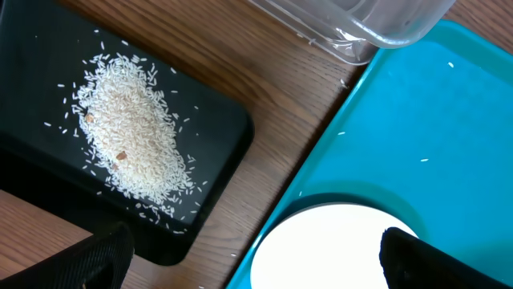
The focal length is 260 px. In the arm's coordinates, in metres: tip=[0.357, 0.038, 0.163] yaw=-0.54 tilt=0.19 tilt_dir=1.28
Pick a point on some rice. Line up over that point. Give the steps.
Rice: pixel (128, 140)
Going straight down, the gripper lands at: (264, 132)
Offset right in the image ≈ -0.140 m
Offset up in the image ≈ -0.011 m
Image right, in the arm's axes = (cos(yaw), sin(yaw)) = (cos(-0.54), sin(-0.54)) = (0.858, -0.514)
Image up, in the arm's axes = (-sin(yaw), cos(yaw)) = (0.514, 0.858)
Move = offset right × image right + offset up × image up = -0.140 × (0.858, -0.514) + (-0.011) × (0.514, 0.858) = (-0.126, 0.063) m
Goal = tip + move = (0.357, 0.038) + (-0.126, 0.063) = (0.231, 0.101) m
Length of the move = √((-0.126)² + 0.063²) = 0.141 m
Lined up before moving (within 0.02 m)? 0.141 ≥ 0.02, so no
